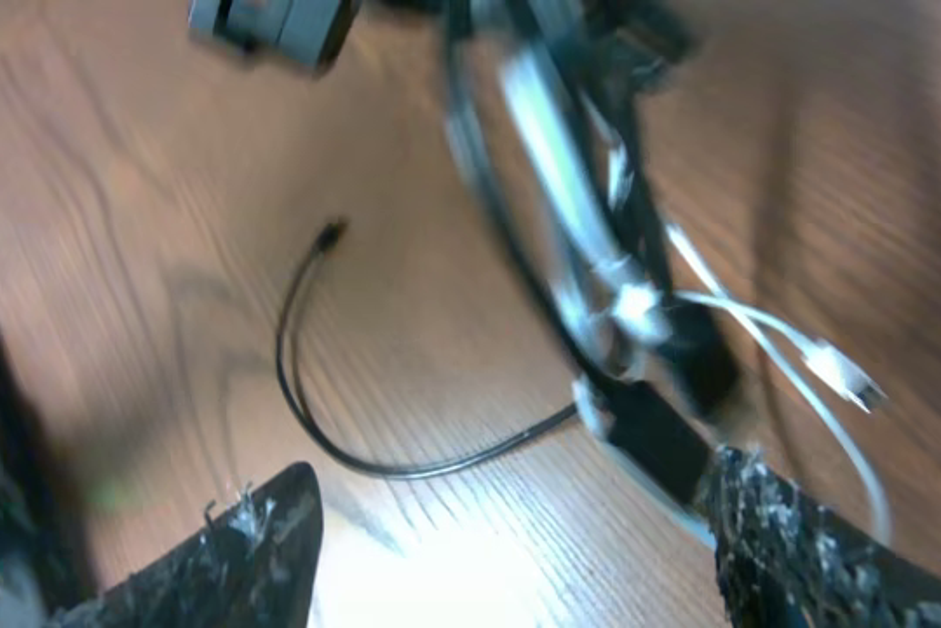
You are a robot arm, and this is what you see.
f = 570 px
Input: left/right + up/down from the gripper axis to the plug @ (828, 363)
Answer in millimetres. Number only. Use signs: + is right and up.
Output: 144, -52
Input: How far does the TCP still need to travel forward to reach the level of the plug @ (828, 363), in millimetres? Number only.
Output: 145
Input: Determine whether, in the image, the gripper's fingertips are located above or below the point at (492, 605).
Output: above
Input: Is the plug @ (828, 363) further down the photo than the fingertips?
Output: no
